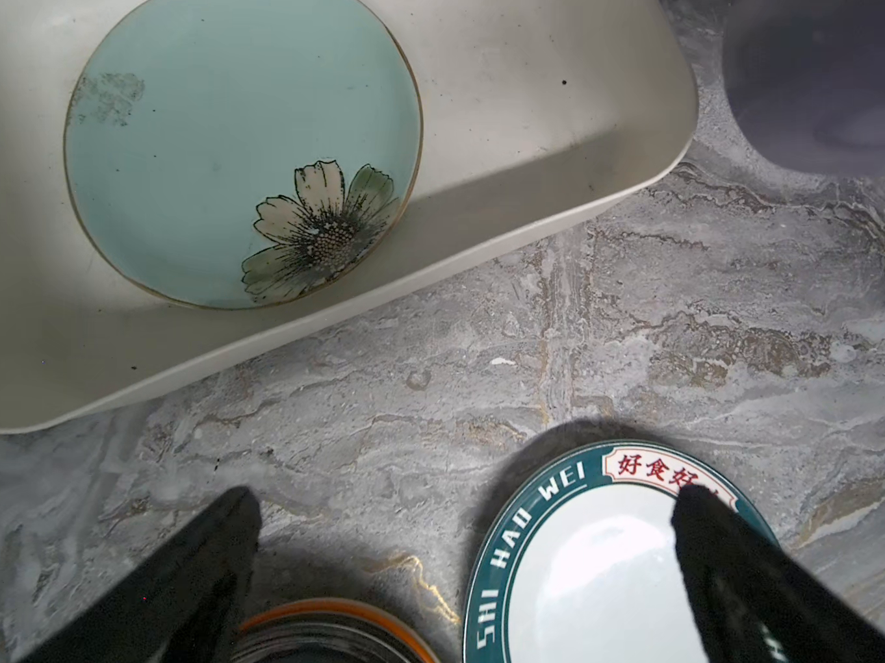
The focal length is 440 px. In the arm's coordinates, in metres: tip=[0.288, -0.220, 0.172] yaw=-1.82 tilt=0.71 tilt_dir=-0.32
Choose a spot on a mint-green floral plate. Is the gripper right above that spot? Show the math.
Mint-green floral plate: at (240, 131)
Going straight down, the gripper lands at: (449, 438)
Error right in the image ≈ -0.129 m
Error up in the image ≈ 0.170 m
Image right, in the arm's axes = (cos(yaw), sin(yaw)) = (cos(-1.82), sin(-1.82)) = (-0.247, -0.969)
Image up, in the arm's axes = (-sin(yaw), cos(yaw)) = (0.969, -0.247)
Move = error right × image right + error up × image up = -0.129 × (-0.247, -0.969) + 0.170 × (0.969, -0.247) = (0.197, 0.083) m
Goal = tip + move = (0.288, -0.220) + (0.197, 0.083) = (0.485, -0.137) m
Length of the move = √(0.197² + 0.083²) = 0.214 m
Lined up (within 0.02 m)? 0.214 ≥ 0.02, so no
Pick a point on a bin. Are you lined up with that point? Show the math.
Bin: at (529, 3)
Going straight down, the gripper lands at: (449, 438)
Error right in the image ≈ 0.055 m
Error up in the image ≈ 0.269 m
Image right, in the arm's axes = (cos(yaw), sin(yaw)) = (cos(-1.82), sin(-1.82)) = (-0.247, -0.969)
Image up, in the arm's axes = (-sin(yaw), cos(yaw)) = (0.969, -0.247)
Move = error right × image right + error up × image up = 0.055 × (-0.247, -0.969) + 0.269 × (0.969, -0.247) = (0.247, -0.120) m
Goal = tip + move = (0.288, -0.220) + (0.247, -0.120) = (0.535, -0.340) m
Length of the move = √(0.247² + (-0.120)²) = 0.275 m
Lined up (within 0.02 m)? 0.275 ≥ 0.02, so no
